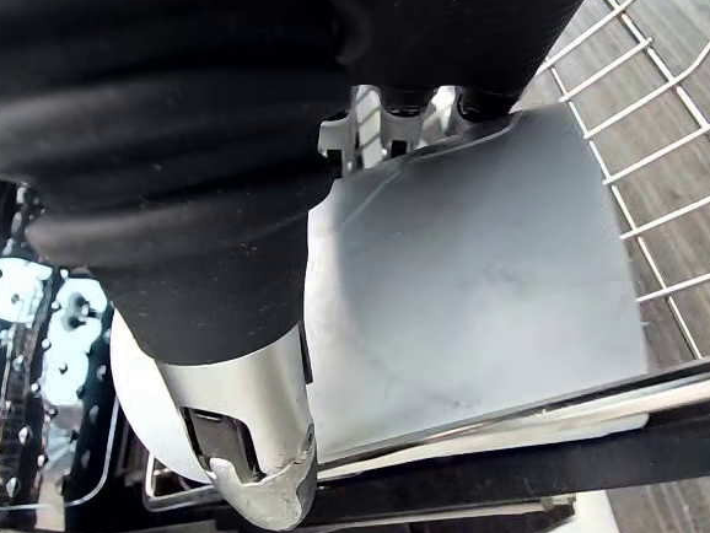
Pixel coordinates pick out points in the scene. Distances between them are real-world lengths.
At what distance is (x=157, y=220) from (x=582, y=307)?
0.089m

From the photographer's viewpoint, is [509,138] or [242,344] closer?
[242,344]

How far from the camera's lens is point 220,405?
64 mm

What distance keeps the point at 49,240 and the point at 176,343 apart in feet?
0.073

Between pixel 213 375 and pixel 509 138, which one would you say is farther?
pixel 509 138

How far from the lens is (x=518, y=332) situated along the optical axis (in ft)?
0.296

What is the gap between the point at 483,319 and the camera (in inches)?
3.68

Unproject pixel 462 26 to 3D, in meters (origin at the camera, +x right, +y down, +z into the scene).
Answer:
(0.022, -0.049, 0.077)

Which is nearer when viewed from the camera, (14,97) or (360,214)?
(14,97)

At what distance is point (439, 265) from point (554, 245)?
0.093ft

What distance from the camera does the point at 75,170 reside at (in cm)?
4.4

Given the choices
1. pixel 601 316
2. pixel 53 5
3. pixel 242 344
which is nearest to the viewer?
pixel 53 5

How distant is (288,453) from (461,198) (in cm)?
7.7

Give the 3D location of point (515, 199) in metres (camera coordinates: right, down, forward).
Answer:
(0.042, -0.018, 0.099)

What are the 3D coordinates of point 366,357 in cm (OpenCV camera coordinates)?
(0.3, 2.5, 10.0)

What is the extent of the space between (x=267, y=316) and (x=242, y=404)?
0.058 ft

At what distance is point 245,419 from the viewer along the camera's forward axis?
6.6 centimetres

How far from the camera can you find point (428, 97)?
0.384 ft

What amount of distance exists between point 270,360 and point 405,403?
4.7 cm

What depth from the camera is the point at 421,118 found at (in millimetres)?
130

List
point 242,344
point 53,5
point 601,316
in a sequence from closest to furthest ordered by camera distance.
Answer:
point 53,5 < point 242,344 < point 601,316

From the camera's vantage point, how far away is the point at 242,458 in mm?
70

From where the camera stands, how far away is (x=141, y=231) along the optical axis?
0.159 feet
